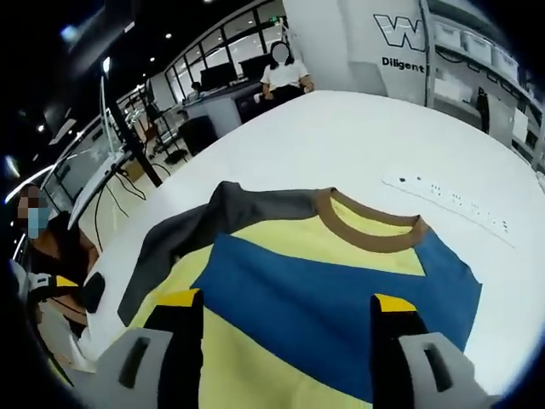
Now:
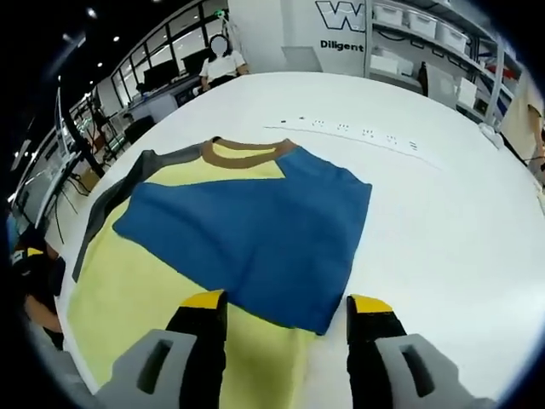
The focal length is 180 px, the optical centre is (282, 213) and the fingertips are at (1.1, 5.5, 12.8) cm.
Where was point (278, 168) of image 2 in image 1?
[417, 260]
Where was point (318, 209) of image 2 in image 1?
[449, 316]
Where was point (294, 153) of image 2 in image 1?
[428, 239]
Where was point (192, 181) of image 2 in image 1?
[315, 257]
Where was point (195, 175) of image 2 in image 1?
[317, 249]
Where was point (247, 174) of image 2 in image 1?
[386, 263]
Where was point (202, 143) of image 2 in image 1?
[311, 192]
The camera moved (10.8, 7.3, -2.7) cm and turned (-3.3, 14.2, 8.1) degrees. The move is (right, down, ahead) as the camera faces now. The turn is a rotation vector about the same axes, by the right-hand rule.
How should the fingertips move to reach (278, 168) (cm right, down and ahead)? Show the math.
Same point in image 1: (417, 260)
Lens distortion: too large to triangulate
Depth by eye: about 20.2 cm
Right of the camera: about -0.5 cm
Down from the camera: about -5.2 cm
Offset = (right, down, depth) - fingertips = (-0.5, -5.2, 20.2) - (1.1, 5.5, 12.8) = (-1.6, -10.7, 7.4) cm
Between the fingers? no
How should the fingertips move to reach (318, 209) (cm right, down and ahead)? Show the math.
Same point in image 1: (449, 316)
Lens distortion: too large to triangulate
Depth by eye: about 16.1 cm
Right of the camera = (x - centre x) * depth / focal length = (318 - 282) * 16.1 / 180 = 3.2 cm
Down from the camera = (y - centre y) * depth / focal length = (209 - 213) * 16.1 / 180 = -0.4 cm
Offset = (right, down, depth) - fingertips = (3.2, -0.4, 16.1) - (1.1, 5.5, 12.8) = (2.1, -5.9, 3.3) cm
Between the fingers? no
